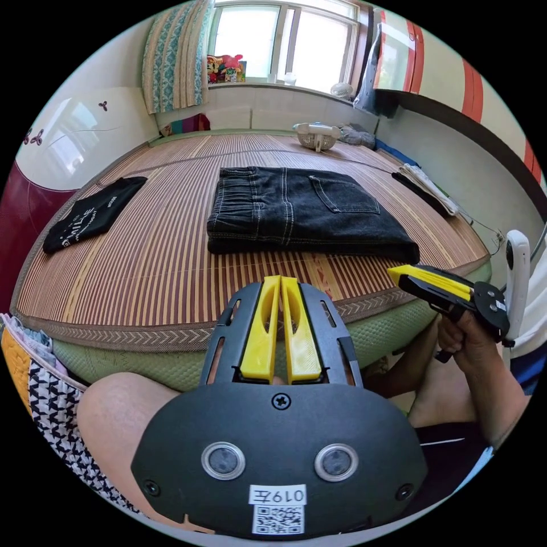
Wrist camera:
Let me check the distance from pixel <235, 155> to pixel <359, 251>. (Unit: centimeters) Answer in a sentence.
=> In the real scene, pixel <235, 155> and pixel <359, 251> are separated by 64.2 cm, point to point.
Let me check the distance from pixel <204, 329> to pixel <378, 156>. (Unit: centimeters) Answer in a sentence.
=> In the real scene, pixel <204, 329> and pixel <378, 156> are separated by 185.0 cm, point to point.
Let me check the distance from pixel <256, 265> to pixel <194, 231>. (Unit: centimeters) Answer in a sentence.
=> In the real scene, pixel <256, 265> and pixel <194, 231> are separated by 14.0 cm, point to point.
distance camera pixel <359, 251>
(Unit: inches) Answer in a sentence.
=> From where the picture was taken, pixel <359, 251> is about 10.0 in away.
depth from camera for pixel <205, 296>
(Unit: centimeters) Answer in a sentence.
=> Relative to the camera, pixel <205, 296> sits at a depth of 19.8 cm.
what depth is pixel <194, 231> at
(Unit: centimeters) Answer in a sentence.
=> Seen from the camera, pixel <194, 231> lies at a depth of 26.0 cm.
